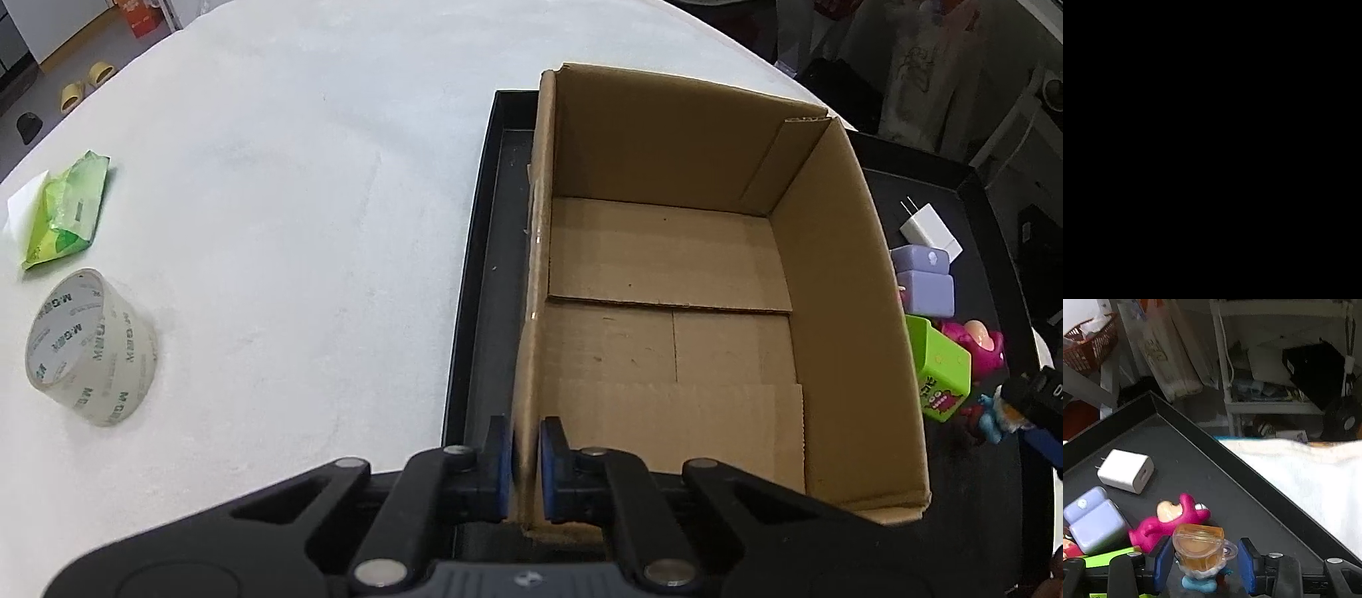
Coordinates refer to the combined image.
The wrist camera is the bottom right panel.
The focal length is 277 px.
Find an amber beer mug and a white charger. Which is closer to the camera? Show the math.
Amber beer mug: pixel (1198, 550), depth ≈ 13.2 cm
White charger: pixel (1125, 470), depth ≈ 25.8 cm
Comparison: 13.2 < 25.8
Closer: amber beer mug
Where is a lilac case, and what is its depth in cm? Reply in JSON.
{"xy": [1094, 520], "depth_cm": 20.3}
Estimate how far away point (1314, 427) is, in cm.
64.5
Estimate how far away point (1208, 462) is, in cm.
27.6
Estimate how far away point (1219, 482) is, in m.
0.257
